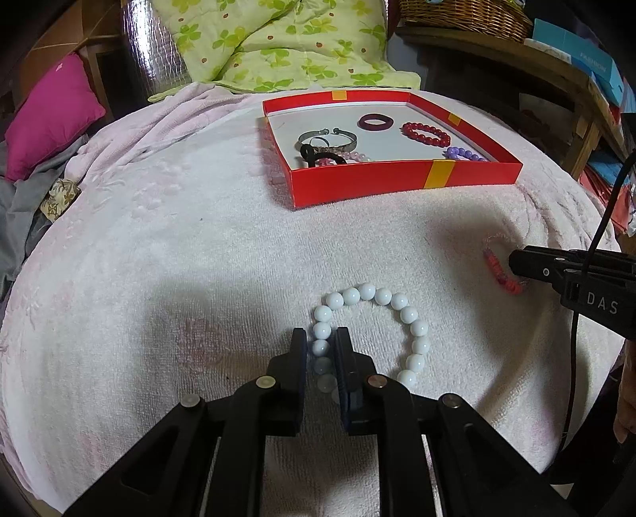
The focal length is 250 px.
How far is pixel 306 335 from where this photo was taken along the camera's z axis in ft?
0.403

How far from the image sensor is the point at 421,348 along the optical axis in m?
0.113

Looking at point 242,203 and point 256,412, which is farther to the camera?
point 242,203

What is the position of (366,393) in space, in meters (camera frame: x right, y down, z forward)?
(0.016, 0.039, 0.071)

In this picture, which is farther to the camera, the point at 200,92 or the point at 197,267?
the point at 200,92

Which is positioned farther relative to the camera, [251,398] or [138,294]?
[138,294]

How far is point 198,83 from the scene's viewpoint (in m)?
0.365

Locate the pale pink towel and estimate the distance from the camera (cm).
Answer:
(158, 247), 16.9 cm

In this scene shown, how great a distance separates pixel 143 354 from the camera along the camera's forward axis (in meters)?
0.116

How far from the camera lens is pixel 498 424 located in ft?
0.273

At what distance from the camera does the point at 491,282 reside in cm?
13.3

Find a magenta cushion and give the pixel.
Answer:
(52, 119)

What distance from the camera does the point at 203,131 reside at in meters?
0.376

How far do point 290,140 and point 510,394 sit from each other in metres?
0.304

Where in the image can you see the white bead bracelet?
(397, 313)

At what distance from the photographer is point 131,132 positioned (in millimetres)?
330

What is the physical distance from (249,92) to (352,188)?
556 mm

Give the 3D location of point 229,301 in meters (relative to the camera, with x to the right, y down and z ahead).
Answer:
(-0.052, 0.017, 0.137)

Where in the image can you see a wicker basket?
(461, 15)

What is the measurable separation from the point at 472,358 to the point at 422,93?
68.7cm

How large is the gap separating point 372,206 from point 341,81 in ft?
1.866

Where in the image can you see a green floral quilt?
[286,43]
